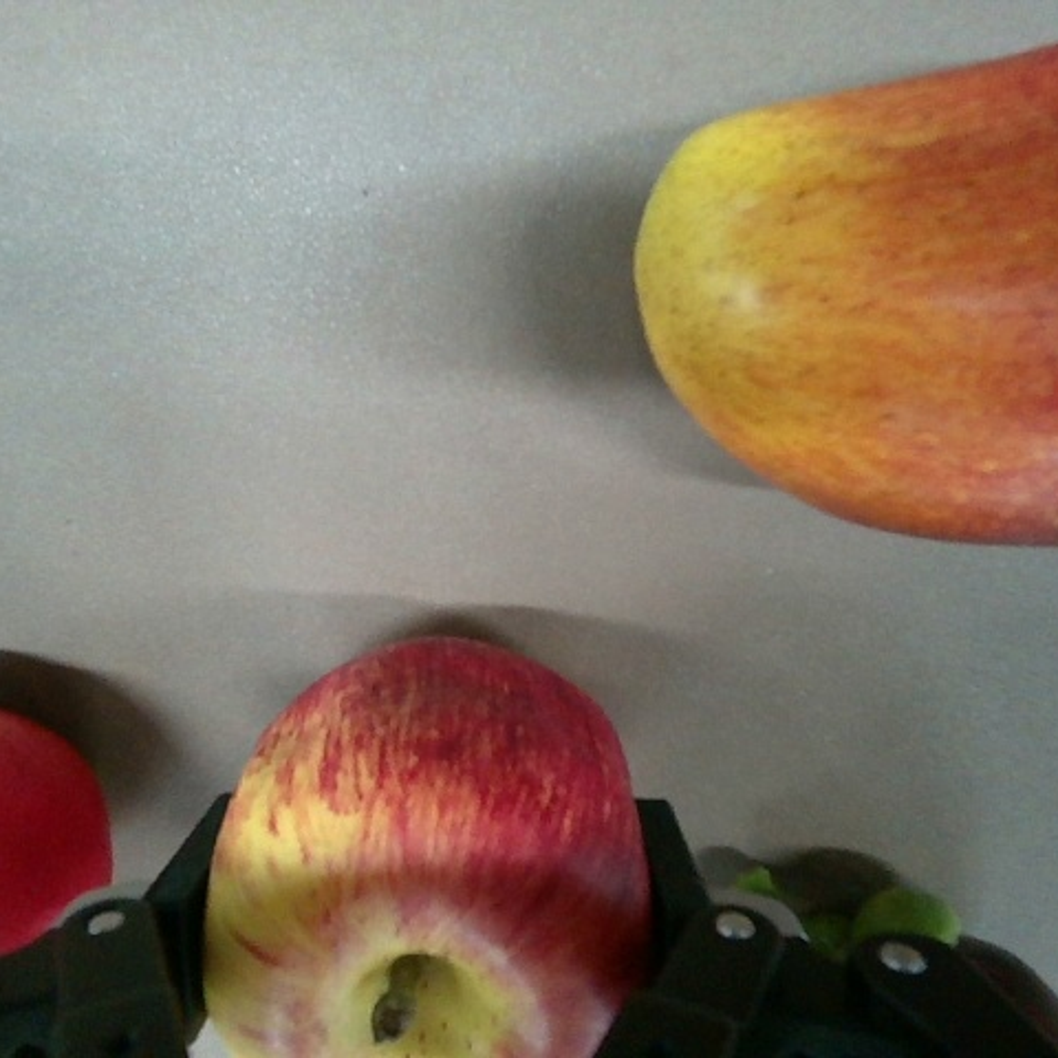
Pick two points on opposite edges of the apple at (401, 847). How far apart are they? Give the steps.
Physical size ≈ 6.2 cm
Opposite edges: (217, 847), (642, 847)
Apparent size = 642 - 217 = 425 px
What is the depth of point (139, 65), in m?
0.141
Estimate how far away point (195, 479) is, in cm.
16.5
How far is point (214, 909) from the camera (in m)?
0.119
